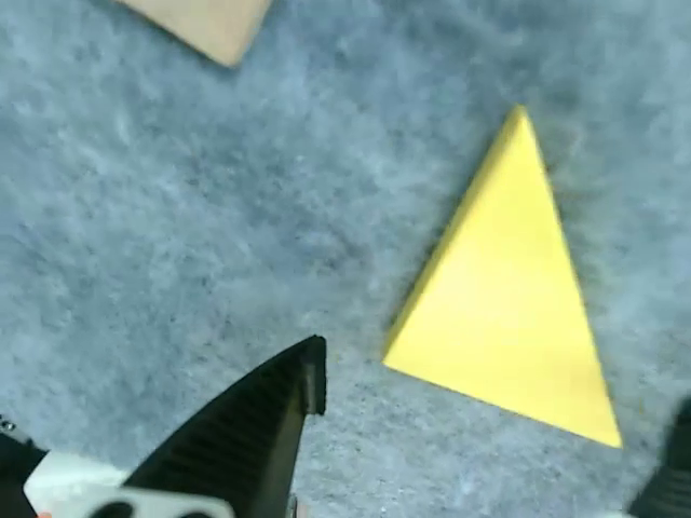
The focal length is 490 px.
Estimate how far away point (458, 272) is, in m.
0.112
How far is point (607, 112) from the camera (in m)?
0.092
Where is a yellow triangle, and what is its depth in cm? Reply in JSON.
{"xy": [490, 328], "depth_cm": 11.9}
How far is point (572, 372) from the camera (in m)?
0.123
